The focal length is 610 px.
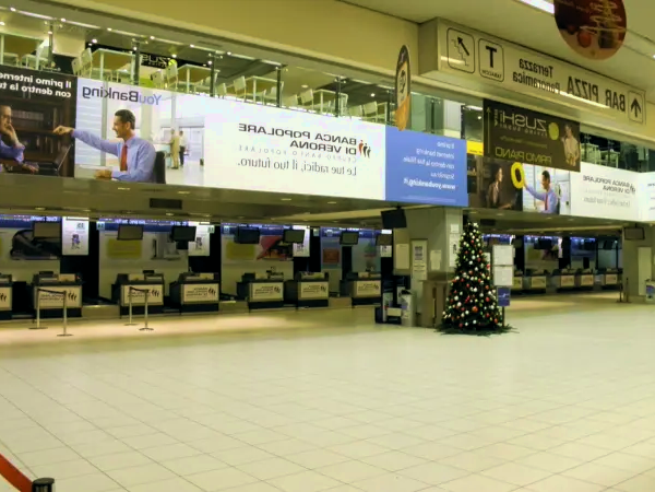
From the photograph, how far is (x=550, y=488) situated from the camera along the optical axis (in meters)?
3.58

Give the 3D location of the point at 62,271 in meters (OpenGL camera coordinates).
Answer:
(-7.39, -0.72, -17.34)

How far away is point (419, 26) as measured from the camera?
244 inches

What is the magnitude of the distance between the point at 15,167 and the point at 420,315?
27.7 ft

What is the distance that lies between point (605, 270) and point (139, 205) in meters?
22.7

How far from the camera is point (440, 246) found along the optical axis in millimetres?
13090

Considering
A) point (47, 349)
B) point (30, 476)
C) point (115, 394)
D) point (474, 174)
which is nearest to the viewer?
point (30, 476)

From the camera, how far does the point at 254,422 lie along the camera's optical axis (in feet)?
17.6

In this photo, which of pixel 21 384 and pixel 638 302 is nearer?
pixel 21 384

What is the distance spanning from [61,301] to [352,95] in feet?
29.0

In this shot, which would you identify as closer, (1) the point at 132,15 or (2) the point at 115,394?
(1) the point at 132,15

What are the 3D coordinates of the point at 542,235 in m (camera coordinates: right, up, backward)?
(10.09, 0.49, -28.15)

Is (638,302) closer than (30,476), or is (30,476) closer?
(30,476)

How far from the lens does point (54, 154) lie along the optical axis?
8690 mm

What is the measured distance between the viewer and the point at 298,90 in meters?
10.9

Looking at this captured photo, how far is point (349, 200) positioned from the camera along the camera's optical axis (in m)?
12.8

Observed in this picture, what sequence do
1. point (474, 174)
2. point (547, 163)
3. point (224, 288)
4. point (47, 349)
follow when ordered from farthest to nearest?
point (224, 288)
point (474, 174)
point (47, 349)
point (547, 163)

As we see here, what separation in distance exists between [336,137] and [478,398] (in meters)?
6.23

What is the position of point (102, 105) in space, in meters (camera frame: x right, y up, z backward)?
(-3.29, 2.05, -9.04)

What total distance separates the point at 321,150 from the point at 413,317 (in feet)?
15.4

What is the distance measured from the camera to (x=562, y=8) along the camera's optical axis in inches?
153

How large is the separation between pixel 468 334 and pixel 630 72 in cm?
593

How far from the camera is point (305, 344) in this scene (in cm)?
1065
